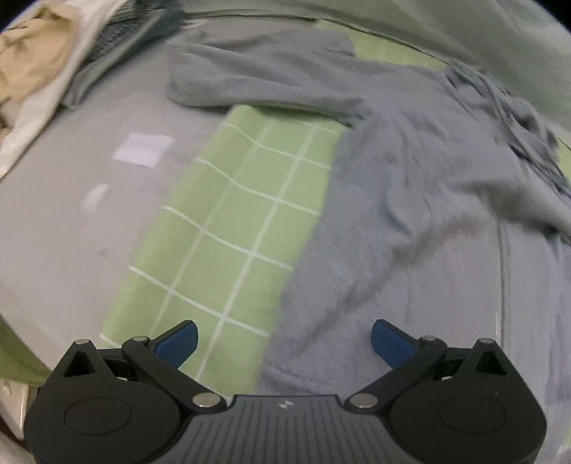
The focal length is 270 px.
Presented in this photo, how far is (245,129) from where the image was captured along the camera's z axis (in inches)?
8.29

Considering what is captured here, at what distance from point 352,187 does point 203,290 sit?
131 millimetres

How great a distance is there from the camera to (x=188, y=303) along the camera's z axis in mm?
157

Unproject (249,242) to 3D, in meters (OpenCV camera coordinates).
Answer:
(-0.024, -0.009, 0.177)

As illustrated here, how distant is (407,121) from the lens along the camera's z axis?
22.4 centimetres

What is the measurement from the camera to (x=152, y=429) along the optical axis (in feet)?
0.144

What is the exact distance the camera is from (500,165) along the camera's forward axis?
21.6 cm

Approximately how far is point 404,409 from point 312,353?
0.097 metres

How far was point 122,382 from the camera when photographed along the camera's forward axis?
0.190 ft

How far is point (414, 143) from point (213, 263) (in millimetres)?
210

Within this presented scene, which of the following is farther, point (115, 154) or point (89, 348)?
point (115, 154)

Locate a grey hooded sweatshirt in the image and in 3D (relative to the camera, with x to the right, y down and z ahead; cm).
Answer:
[410, 200], at (9.9, -4.4, 18.9)

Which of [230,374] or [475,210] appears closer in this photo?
[230,374]

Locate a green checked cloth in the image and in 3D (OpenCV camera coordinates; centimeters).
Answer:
(242, 221), at (-3.0, -2.4, 18.3)

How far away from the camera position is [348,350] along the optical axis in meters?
0.147

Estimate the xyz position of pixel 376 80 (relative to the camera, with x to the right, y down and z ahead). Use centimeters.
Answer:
(11.3, -22.0, 26.1)

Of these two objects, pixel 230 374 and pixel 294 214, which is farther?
pixel 294 214

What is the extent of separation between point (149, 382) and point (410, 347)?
97 millimetres

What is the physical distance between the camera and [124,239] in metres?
0.178
